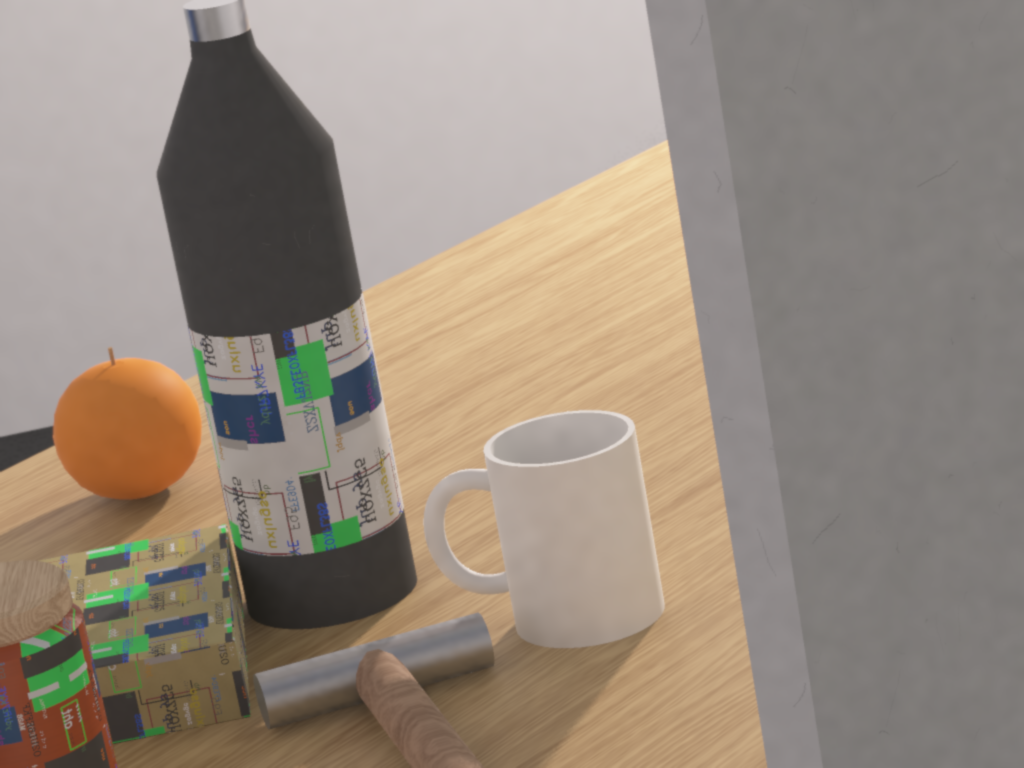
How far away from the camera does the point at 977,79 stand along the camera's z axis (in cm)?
98.2

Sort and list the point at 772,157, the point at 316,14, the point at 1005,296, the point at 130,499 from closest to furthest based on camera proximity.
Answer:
the point at 772,157, the point at 1005,296, the point at 130,499, the point at 316,14

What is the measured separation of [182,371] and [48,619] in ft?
10.763

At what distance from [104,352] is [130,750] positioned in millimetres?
3130

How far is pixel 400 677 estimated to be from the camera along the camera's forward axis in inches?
59.83

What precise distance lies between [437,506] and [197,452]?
1.066 ft

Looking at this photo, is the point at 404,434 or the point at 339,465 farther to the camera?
the point at 404,434

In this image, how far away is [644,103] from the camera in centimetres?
467.1

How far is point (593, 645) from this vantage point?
1.582m

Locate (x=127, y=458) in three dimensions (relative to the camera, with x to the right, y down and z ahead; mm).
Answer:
(-213, 41, 1852)

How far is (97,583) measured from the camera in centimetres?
165.8

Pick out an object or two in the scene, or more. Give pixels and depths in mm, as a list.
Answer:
- mug (562, 529): 1563 mm

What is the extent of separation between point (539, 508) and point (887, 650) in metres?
0.602

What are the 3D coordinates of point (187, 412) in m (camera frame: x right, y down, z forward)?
(-0.182, 0.016, 1.871)

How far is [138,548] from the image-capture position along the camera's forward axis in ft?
5.564

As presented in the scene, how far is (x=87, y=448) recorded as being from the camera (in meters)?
1.854

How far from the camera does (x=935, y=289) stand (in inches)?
38.32

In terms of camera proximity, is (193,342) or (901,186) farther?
(193,342)
